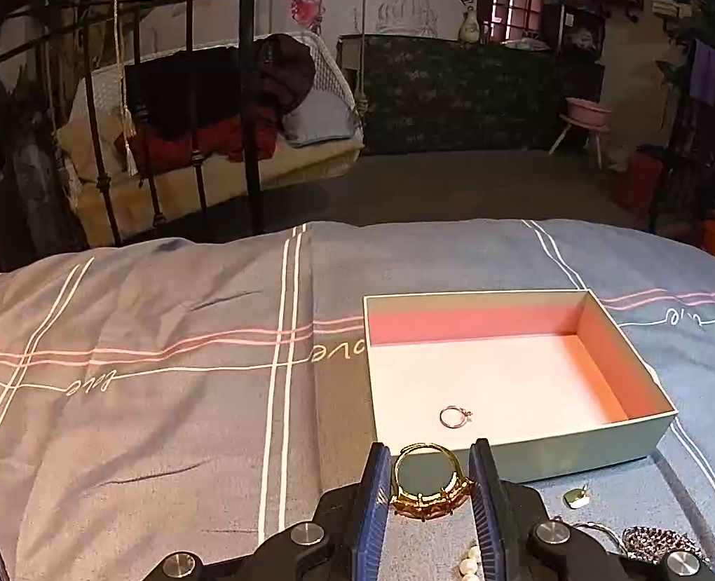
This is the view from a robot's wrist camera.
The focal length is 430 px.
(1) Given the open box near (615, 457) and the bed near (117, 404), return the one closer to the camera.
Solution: The open box
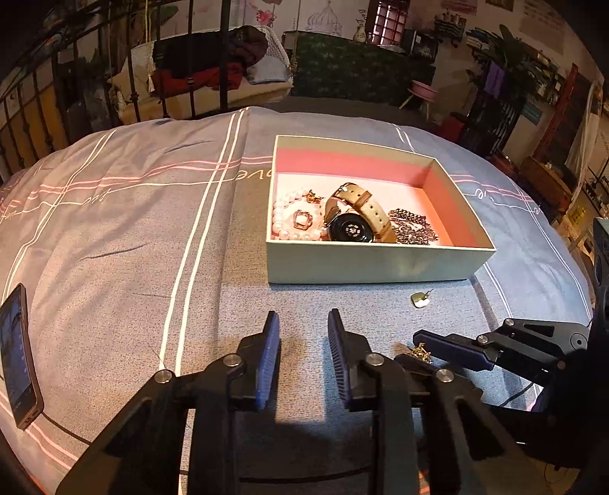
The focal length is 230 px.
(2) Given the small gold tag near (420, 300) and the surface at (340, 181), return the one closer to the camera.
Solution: The small gold tag near (420, 300)
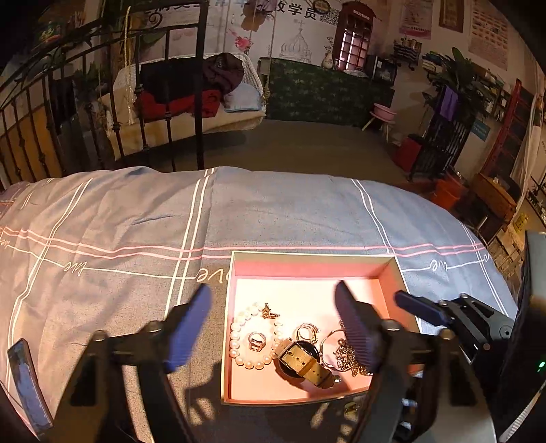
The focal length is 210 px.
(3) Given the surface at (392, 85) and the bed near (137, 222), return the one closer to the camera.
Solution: The bed near (137, 222)
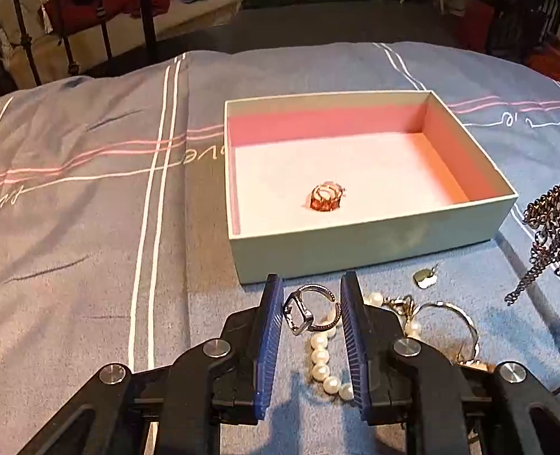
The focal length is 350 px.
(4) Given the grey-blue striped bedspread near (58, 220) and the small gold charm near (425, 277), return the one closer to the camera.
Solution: The small gold charm
